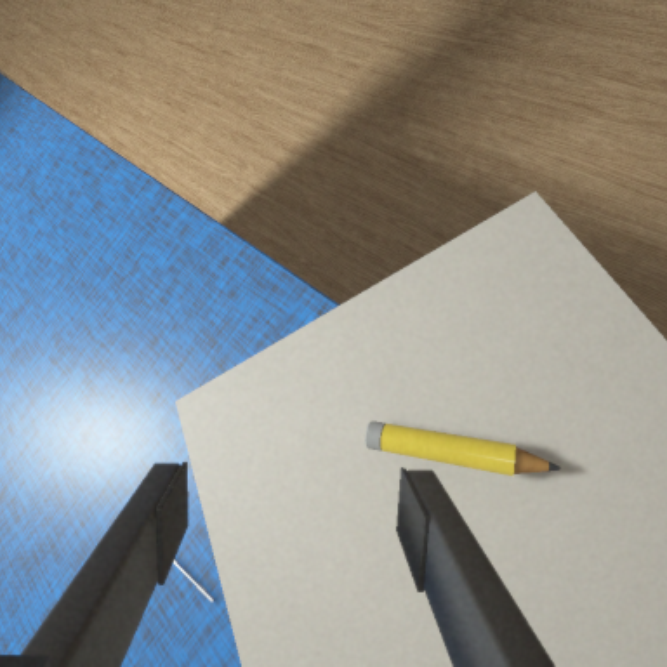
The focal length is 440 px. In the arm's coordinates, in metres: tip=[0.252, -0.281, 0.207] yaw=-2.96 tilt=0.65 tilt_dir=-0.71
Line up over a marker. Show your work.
Marker: at (454, 449)
Going straight down, the gripper lands at: (399, 488)
Gap right in the picture ≈ 0.038 m
Gap up in the picture ≈ 0.025 m
Picture right, in the arm's axes = (cos(yaw), sin(yaw)) = (cos(-2.96), sin(-2.96)) = (-0.984, -0.181)
Picture up, in the arm's axes = (-sin(yaw), cos(yaw)) = (0.181, -0.984)
Move = gap right × picture right + gap up × picture up = 0.038 × (-0.984, -0.181) + 0.025 × (0.181, -0.984) = (-0.033, -0.031) m
New position = tip + move = (0.252, -0.281) + (-0.033, -0.031) = (0.219, -0.312) m
Distance to move = √((-0.033)² + (-0.031)²) = 0.045 m
Already lined up (within 0.02 m)? 0.045 ≥ 0.02, so no
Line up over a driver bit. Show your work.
Driver bit: at (193, 581)
Going straight down, the gripper lands at: (399, 488)
Gap right in the picture ≈ -0.156 m
Gap up in the picture ≈ -0.071 m
Picture right, in the arm's axes = (cos(yaw), sin(yaw)) = (cos(-2.96), sin(-2.96)) = (-0.984, -0.181)
Picture up, in the arm's axes = (-sin(yaw), cos(yaw)) = (0.181, -0.984)
Move = gap right × picture right + gap up × picture up = -0.156 × (-0.984, -0.181) + (-0.071) × (0.181, -0.984) = (0.141, 0.098) m
New position = tip + move = (0.252, -0.281) + (0.141, 0.098) = (0.393, -0.183) m
Distance to move = √(0.141² + 0.098²) = 0.172 m
Already lined up (within 0.02 m)? 0.172 ≥ 0.02, so no
